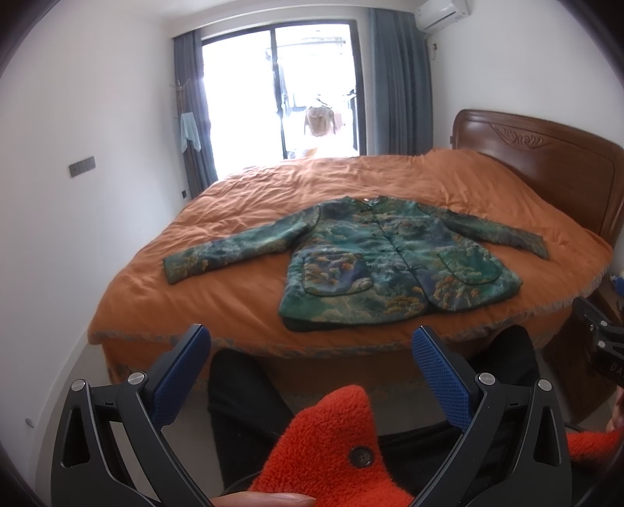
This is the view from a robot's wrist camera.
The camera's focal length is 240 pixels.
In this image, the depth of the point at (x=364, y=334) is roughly 0.4m.
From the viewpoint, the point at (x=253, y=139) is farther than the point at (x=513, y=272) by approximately 2.3m.
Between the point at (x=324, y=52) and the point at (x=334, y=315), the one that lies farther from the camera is the point at (x=324, y=52).
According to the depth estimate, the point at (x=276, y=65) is 2.2m from the camera.
